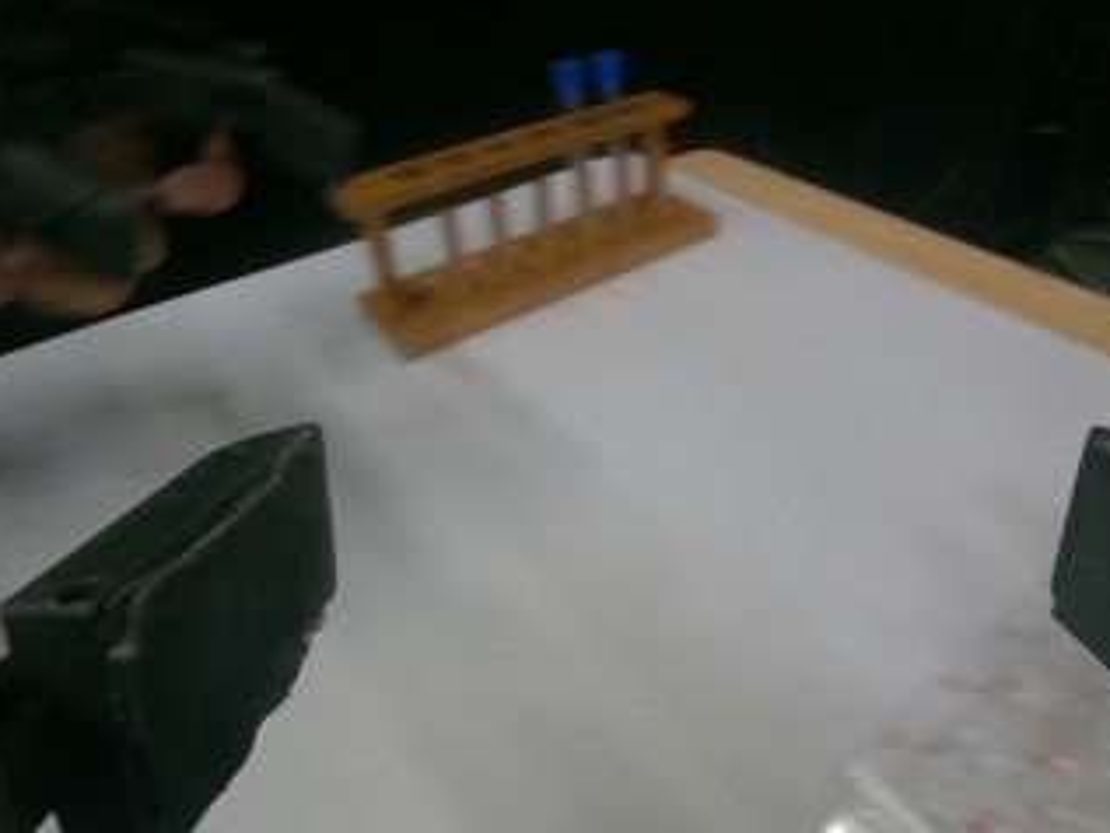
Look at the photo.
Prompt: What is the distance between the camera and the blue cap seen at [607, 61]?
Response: 46.8 centimetres

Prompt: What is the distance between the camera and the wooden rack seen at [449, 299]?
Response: 45.7 centimetres

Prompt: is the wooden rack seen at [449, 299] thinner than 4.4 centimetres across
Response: no

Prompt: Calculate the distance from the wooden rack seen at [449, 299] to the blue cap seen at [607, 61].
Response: 17.7 centimetres

